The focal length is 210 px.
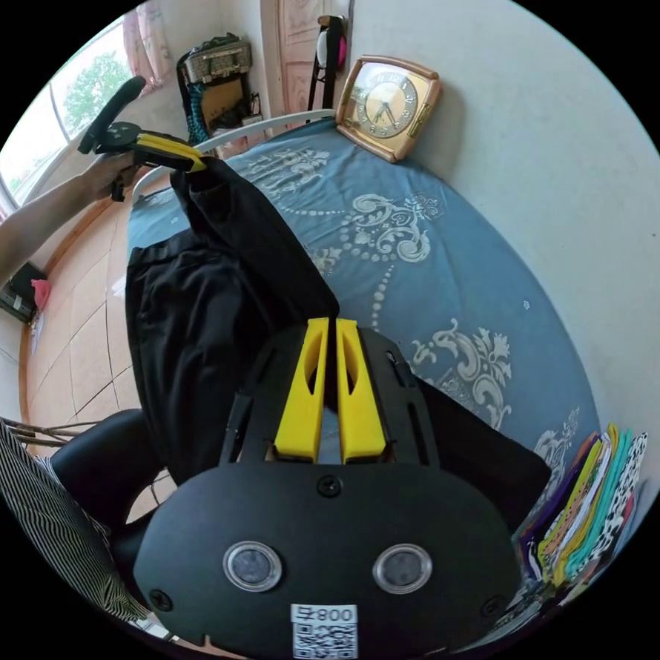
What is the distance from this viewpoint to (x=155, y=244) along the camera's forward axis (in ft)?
1.276

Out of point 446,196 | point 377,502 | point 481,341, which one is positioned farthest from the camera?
point 446,196

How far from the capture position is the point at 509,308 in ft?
1.221

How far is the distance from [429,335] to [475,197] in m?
0.508

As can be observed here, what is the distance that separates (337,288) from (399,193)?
35.7 cm

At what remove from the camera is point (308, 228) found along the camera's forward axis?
43.1cm

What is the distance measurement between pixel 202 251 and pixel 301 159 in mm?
442

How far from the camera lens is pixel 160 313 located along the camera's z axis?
1.087 feet

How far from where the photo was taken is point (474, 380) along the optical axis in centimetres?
32.8

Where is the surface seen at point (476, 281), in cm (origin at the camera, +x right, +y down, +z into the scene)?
(32.9, -10.8, 39.2)

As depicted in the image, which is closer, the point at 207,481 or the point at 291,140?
the point at 207,481

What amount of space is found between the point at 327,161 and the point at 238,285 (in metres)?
0.505

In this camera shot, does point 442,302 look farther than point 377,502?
Yes

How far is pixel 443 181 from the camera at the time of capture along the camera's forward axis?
512 millimetres

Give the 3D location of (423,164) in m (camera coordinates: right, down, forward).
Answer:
(0.322, -0.571, 0.540)

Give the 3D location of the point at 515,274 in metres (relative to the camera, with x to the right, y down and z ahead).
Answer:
(0.482, -0.142, 0.401)

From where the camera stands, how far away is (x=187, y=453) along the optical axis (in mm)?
267

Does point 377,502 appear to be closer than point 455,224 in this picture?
Yes

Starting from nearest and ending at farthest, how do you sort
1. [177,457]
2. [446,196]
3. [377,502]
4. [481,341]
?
[377,502], [177,457], [481,341], [446,196]

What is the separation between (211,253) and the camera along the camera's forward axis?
375 millimetres

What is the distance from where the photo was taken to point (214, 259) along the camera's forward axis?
1.215 ft

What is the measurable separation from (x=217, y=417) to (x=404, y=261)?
0.453m

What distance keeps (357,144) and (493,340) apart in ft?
2.477
